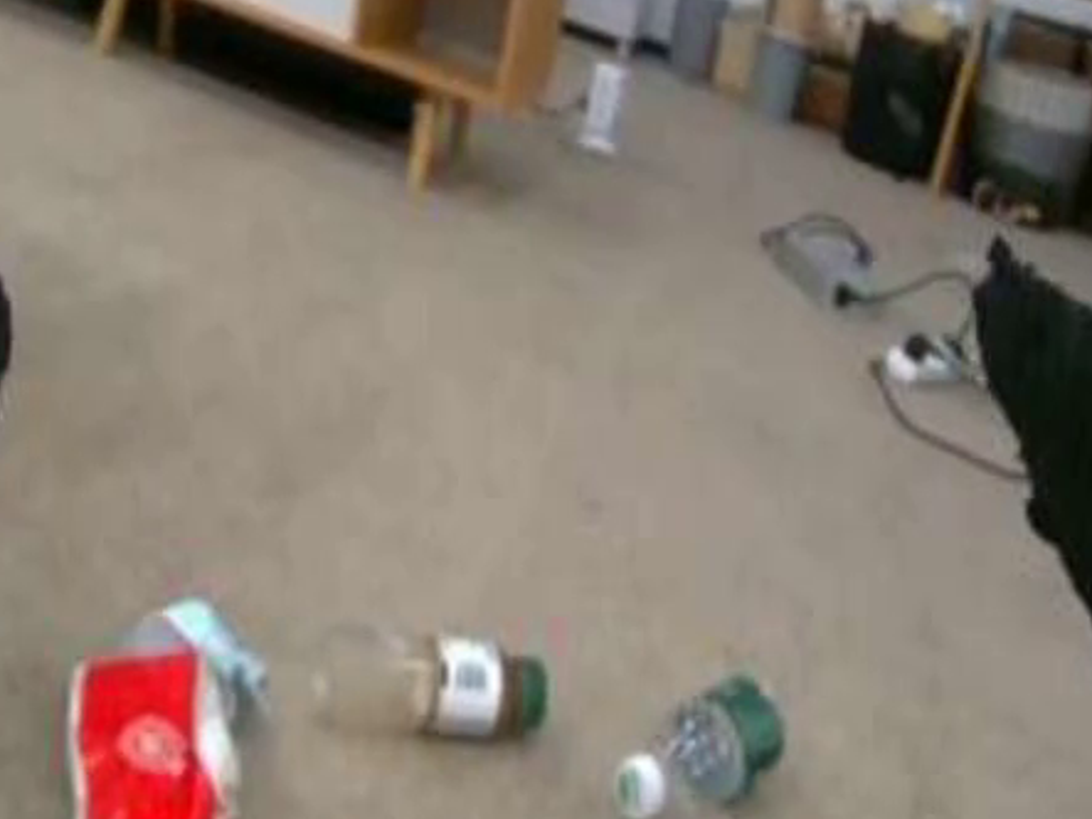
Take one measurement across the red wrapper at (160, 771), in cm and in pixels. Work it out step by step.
Actual span ≈ 9.9 cm
Edges: (73, 776), (238, 768)
Span in the image = √((238 − 73)² + (776 − 768)²) = 165 px
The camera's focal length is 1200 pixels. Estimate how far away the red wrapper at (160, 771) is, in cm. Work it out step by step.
Distance from the camera = focal length × actual span ÷ span in the image = 1200 × 9.9 ÷ 165 = 72.0 cm
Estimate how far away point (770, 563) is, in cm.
122.6
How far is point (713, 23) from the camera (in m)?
4.648
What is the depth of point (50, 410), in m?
1.099
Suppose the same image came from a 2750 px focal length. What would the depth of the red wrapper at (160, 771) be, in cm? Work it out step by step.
Distance from the camera = focal length × actual span ÷ span in the image = 2750 × 9.9 ÷ 165 = 165.0 cm
